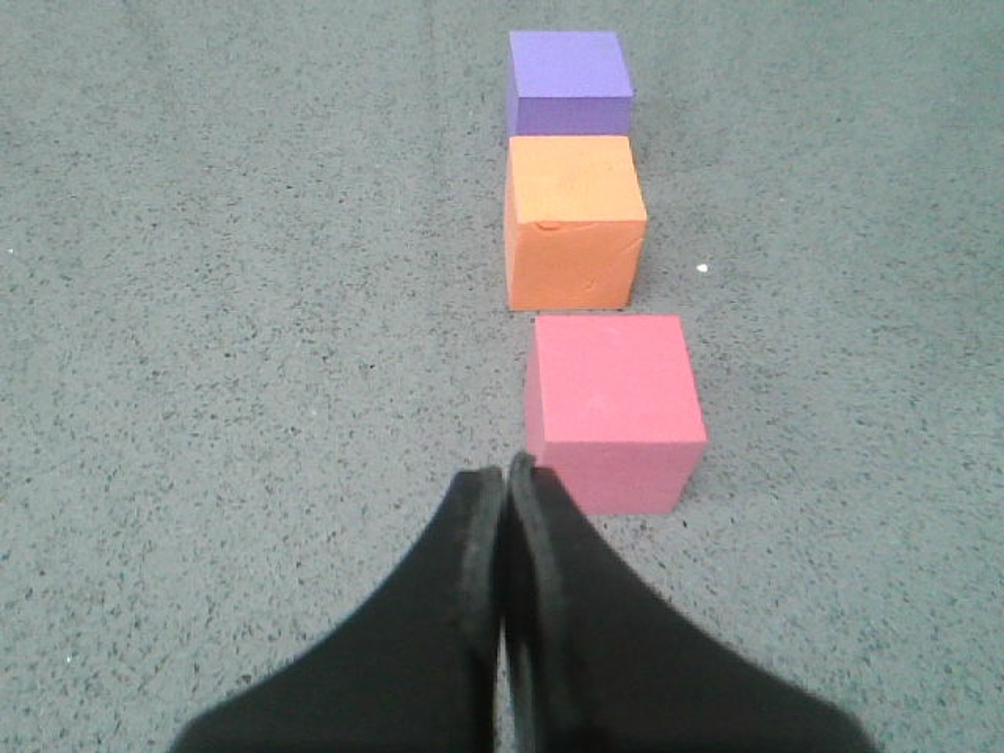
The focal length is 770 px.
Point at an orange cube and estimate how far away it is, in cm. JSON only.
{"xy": [576, 218], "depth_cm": 34.1}
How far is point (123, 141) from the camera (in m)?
0.453
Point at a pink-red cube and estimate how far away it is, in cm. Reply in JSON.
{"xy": [615, 419], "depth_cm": 27.8}
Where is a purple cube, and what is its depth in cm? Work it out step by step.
Location: (570, 82)
Opposite edges: (509, 83), (629, 83)
Size in the image = 629 − 509 = 120 px
Physical size ≈ 6.4 cm
Depth = focal length × physical size / size in the image = 770 × 6.4 / 120 = 41.1 cm
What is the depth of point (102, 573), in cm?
29.5
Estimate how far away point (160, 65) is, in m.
0.501
